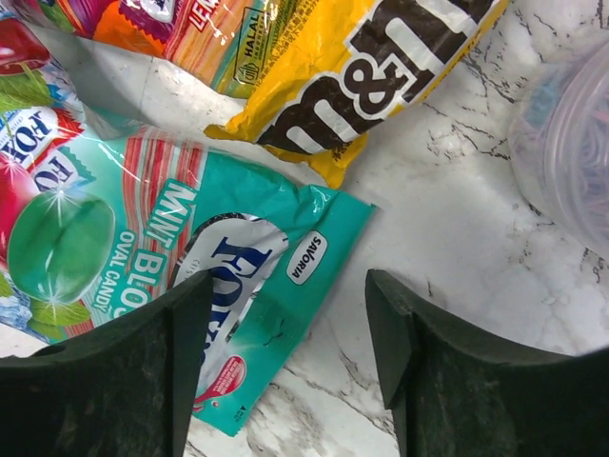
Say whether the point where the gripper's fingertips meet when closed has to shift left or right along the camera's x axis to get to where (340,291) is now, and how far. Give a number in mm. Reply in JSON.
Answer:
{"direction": "right", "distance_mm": 21}

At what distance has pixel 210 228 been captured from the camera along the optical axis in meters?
0.130

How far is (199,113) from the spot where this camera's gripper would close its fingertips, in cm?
7.4

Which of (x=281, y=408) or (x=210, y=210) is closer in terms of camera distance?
(x=210, y=210)

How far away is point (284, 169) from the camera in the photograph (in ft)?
0.484

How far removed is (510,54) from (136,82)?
0.455 feet

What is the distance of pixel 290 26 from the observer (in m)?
0.102

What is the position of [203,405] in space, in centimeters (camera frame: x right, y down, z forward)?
(-4.6, 7.9, 16.8)

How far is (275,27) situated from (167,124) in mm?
65

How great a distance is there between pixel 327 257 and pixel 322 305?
0.027 meters

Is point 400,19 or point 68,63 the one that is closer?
point 400,19

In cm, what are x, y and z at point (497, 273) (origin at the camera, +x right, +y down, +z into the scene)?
(7.2, 1.6, 14.1)

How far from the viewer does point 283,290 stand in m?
0.147

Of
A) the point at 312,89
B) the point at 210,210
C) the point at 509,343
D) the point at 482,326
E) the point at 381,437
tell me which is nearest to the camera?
the point at 509,343

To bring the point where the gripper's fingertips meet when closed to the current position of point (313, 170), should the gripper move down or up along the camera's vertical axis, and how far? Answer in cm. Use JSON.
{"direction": "up", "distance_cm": 4.1}

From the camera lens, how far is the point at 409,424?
92mm

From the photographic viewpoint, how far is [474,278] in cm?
14.3

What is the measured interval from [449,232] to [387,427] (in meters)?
0.097

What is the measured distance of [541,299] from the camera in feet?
0.458

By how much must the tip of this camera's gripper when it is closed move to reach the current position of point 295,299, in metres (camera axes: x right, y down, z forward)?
(0.002, 0.009, 0.001)

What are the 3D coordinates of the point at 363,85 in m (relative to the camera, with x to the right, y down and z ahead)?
(0.016, -0.040, 0.102)

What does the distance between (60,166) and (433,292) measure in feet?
0.463

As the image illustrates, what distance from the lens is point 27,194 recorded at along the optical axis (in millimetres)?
125

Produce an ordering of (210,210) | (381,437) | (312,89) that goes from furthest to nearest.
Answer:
1. (381,437)
2. (210,210)
3. (312,89)

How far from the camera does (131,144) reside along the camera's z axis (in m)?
0.122

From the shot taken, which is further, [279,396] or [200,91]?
[279,396]

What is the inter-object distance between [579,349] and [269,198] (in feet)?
0.429
